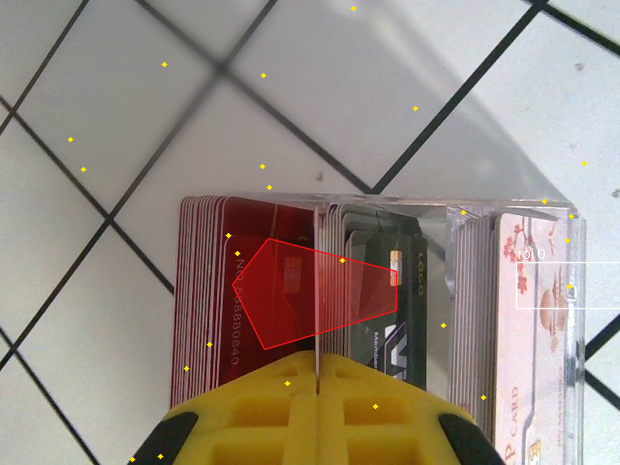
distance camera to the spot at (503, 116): 15.3cm
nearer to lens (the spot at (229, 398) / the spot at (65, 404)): the spot at (229, 398)
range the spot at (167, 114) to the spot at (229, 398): 16.9cm
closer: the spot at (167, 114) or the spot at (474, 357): the spot at (474, 357)
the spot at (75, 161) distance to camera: 21.4cm
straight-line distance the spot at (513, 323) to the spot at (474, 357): 1.5cm
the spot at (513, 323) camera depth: 10.8cm
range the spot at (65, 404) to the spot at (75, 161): 13.4cm
